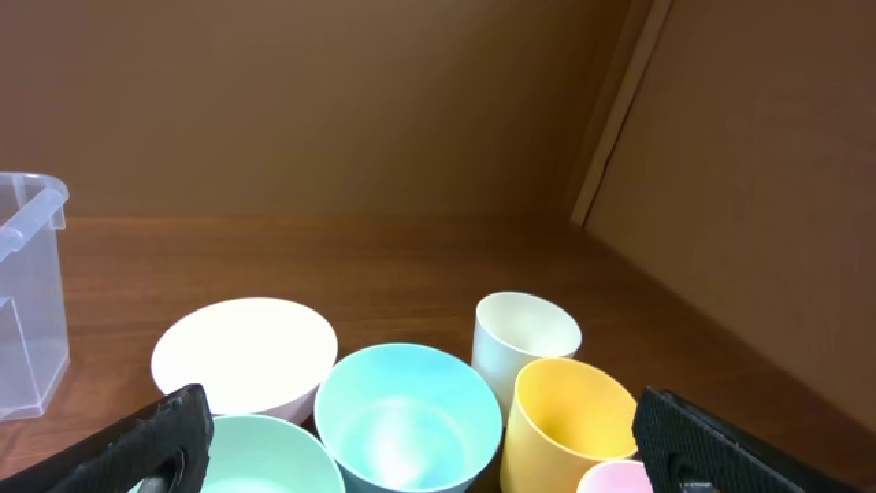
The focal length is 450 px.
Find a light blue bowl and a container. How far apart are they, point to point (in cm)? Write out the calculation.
Light blue bowl: at (405, 411), depth: about 33.6 cm
Container: at (34, 348), depth: about 27.5 cm
Difference across the image: about 23.7 cm
Depth difference = 33.6 - 27.5 = 6.1 cm
Total distance = sqrt(difference across the image^2 + depth difference^2) = sqrt(23.7^2 + 6.1^2) = 24.5 cm
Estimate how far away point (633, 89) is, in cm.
66.6
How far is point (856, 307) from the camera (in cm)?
42.6
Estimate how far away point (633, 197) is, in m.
0.67
